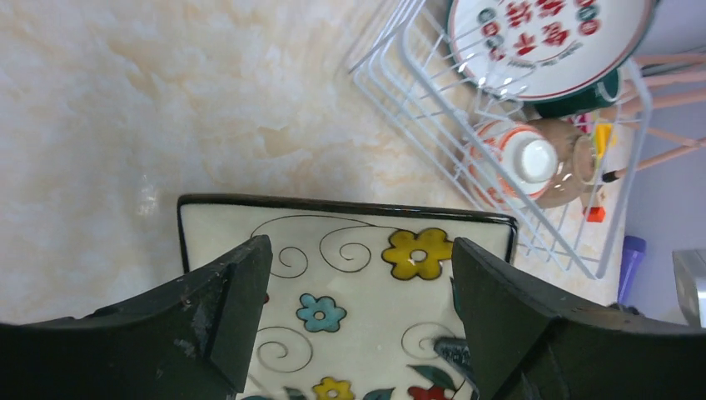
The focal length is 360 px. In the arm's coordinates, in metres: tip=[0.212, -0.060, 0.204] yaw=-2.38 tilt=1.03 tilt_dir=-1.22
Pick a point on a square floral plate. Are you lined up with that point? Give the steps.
Square floral plate: at (359, 308)
Going straight down, the gripper lands at: (285, 236)
Offset right in the image ≈ 0.054 m
Offset up in the image ≈ -0.050 m
Image right, in the arm's axes = (cos(yaw), sin(yaw)) = (cos(-2.38), sin(-2.38)) = (-0.724, -0.690)
Image up, in the arm's axes = (-sin(yaw), cos(yaw)) = (0.690, -0.724)
Move = offset right × image right + offset up × image up = 0.054 × (-0.724, -0.690) + (-0.050) × (0.690, -0.724) = (-0.074, -0.001) m
Target = tip + move = (0.212, -0.060) + (-0.074, -0.001) = (0.138, -0.061) m
Length of the move = √((-0.074)² + (-0.001)²) = 0.074 m
Lined up (within 0.02 m)? 0.074 ≥ 0.02, so no
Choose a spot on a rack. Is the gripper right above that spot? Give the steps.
Rack: at (449, 110)
Going straight down, the gripper lands at: (285, 236)
Offset right in the image ≈ 0.145 m
Offset up in the image ≈ 0.100 m
Image right, in the arm's axes = (cos(yaw), sin(yaw)) = (cos(-2.38), sin(-2.38)) = (-0.724, -0.690)
Image up, in the arm's axes = (-sin(yaw), cos(yaw)) = (0.690, -0.724)
Move = offset right × image right + offset up × image up = 0.145 × (-0.724, -0.690) + 0.100 × (0.690, -0.724) = (-0.036, -0.172) m
Target = tip + move = (0.212, -0.060) + (-0.036, -0.172) = (0.176, -0.232) m
Length of the move = √((-0.036)² + (-0.172)²) = 0.176 m
Lined up (within 0.02 m)? 0.176 ≥ 0.02, so no
